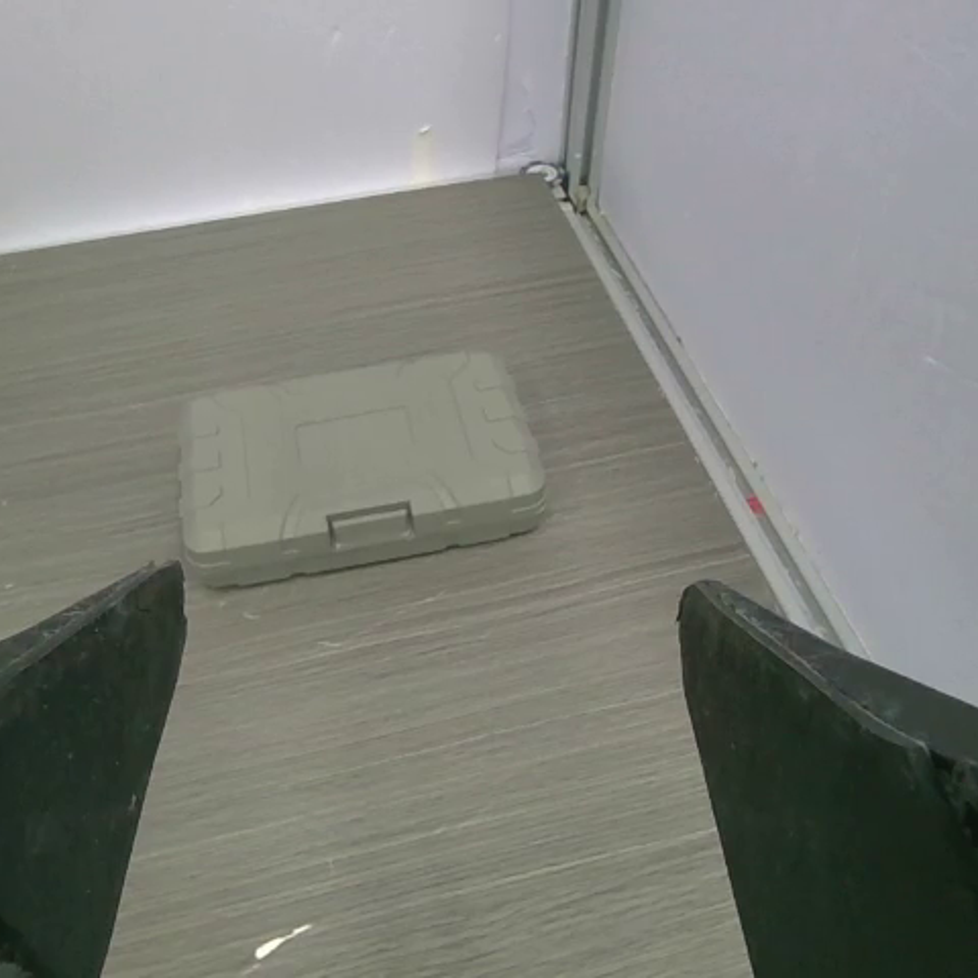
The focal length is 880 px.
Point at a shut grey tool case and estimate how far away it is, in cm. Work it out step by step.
Location: (361, 465)
Opposite edges: (179, 497), (535, 437)
Apparent size = √((535 - 179)² + (497 - 437)²) = 361 px
Real size ≈ 20.1 cm
Distance = focal length × real size / apparent size = 880 × 20.1 / 361 = 49.0 cm
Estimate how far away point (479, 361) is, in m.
0.54
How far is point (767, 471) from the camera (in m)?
0.54
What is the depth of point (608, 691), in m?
0.45
